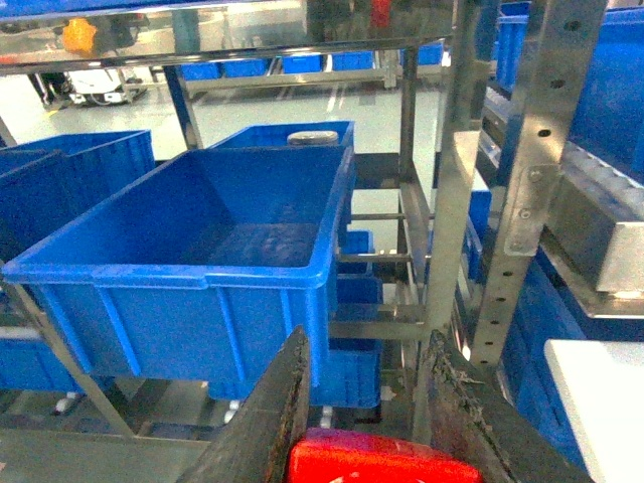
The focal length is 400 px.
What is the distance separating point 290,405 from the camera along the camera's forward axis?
0.073 m

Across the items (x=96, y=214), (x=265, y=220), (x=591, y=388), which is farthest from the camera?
(x=265, y=220)

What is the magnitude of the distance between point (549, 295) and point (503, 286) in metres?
0.120

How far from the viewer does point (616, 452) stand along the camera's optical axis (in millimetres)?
364

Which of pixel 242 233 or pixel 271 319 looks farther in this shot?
pixel 242 233

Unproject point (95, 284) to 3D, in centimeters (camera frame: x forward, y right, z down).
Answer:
(40.4, -24.1, 3.6)

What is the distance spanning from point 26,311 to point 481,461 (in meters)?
0.783

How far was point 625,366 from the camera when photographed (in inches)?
17.10

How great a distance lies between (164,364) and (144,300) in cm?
10.2

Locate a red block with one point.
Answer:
(377,459)

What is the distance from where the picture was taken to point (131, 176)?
1156 mm

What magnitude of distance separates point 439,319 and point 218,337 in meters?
0.307

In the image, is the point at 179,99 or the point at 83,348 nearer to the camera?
the point at 83,348

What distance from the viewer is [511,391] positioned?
2.632 ft

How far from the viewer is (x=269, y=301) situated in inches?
15.88

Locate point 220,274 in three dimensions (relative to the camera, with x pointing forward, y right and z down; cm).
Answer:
(38.6, -10.6, 2.4)

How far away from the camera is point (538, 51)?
377mm

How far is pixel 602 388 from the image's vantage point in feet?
1.365
